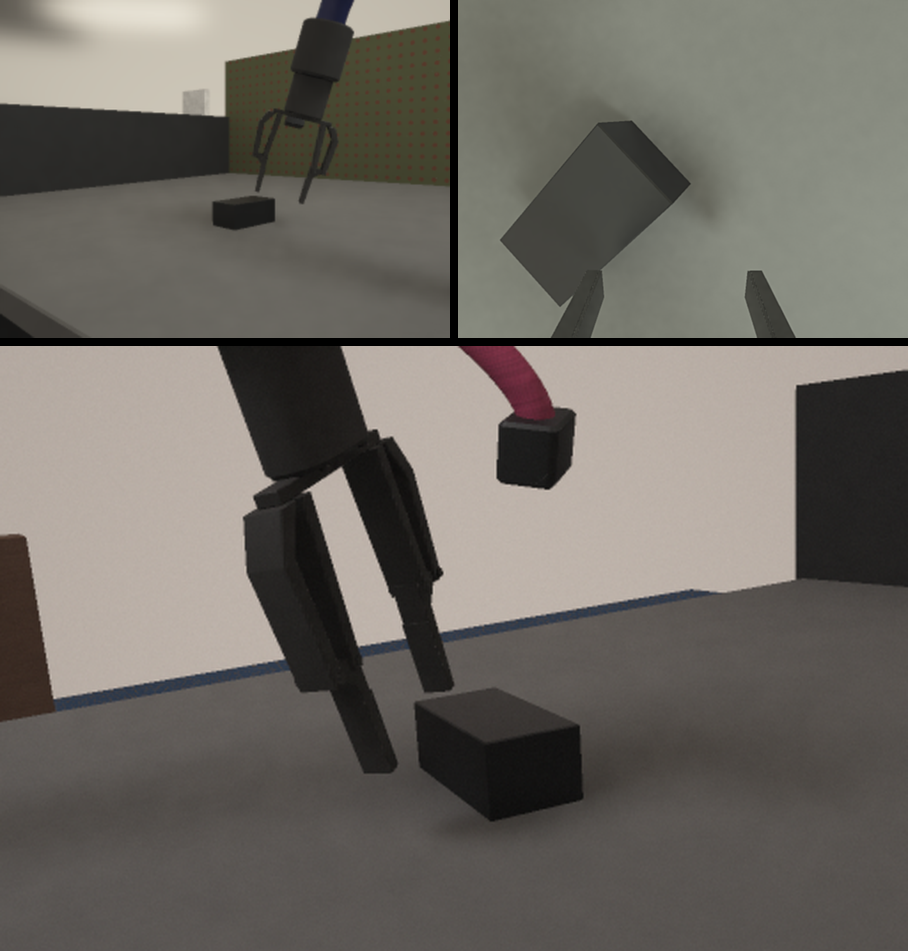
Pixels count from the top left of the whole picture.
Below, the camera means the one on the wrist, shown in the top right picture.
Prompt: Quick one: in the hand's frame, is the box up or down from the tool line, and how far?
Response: Up: 2.7 cm.

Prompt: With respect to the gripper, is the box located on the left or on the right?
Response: Left.

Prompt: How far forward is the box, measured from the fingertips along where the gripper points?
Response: Around 2.2 cm.

